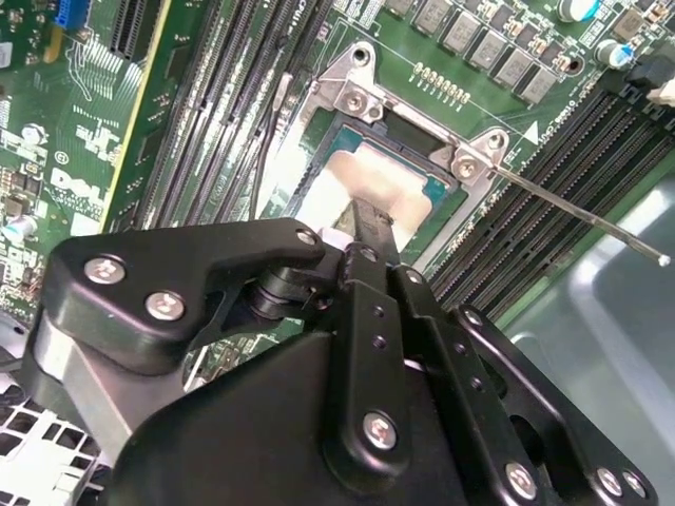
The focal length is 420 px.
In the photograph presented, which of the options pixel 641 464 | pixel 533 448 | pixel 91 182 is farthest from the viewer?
pixel 91 182

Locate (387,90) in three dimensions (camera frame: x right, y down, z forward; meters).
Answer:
(0.018, -0.056, 0.144)

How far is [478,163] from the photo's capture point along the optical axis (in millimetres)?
150

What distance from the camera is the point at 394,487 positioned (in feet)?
0.206

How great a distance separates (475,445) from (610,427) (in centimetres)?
9.7

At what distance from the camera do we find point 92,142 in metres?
0.159

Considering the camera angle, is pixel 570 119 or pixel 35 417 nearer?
pixel 570 119

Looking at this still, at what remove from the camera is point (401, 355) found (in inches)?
3.21

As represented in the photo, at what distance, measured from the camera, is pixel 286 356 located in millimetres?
76

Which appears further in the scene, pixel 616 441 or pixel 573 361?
pixel 573 361

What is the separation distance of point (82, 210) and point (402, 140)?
13.6 centimetres

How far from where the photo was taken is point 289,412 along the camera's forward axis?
2.59 inches

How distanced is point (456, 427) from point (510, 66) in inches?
4.45

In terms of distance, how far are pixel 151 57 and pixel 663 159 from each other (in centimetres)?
17.5

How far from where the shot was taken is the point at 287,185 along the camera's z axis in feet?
0.532

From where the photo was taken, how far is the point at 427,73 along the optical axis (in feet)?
0.462

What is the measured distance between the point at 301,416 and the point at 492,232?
125 mm

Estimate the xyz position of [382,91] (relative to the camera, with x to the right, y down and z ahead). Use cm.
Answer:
(1.6, -5.5, 14.2)

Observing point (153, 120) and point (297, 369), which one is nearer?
point (297, 369)

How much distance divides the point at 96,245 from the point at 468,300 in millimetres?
156

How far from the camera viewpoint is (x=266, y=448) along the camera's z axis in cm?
5.9

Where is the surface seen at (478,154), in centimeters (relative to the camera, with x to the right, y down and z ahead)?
(5.1, -3.5, 15.0)

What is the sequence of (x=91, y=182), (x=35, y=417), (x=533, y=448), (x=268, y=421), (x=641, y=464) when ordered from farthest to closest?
(x=35, y=417) → (x=91, y=182) → (x=641, y=464) → (x=533, y=448) → (x=268, y=421)
